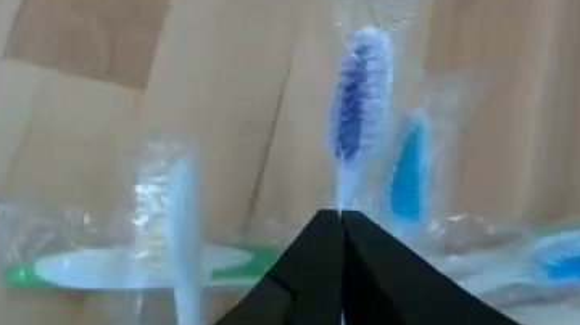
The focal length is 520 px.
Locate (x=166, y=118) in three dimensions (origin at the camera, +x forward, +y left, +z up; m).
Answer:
(0.166, 0.039, 0.014)

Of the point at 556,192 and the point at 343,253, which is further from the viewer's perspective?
the point at 556,192

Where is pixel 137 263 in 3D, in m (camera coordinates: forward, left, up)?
(0.159, 0.046, -0.030)

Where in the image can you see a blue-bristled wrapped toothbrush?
(361, 92)

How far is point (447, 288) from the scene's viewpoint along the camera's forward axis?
0.231 ft

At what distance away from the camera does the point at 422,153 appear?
0.172 metres

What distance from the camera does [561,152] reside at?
0.178 m

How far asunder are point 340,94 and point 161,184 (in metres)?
0.064

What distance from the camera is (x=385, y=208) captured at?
0.168 metres

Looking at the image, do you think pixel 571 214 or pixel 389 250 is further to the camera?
pixel 571 214

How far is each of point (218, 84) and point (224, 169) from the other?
0.092 ft

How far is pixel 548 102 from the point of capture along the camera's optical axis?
7.07 inches

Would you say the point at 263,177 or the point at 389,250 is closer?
the point at 389,250

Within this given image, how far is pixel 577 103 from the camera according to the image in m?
0.181

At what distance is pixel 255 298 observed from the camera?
69 millimetres

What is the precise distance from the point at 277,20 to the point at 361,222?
0.098 m

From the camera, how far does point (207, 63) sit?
170mm

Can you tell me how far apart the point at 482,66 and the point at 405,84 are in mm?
29
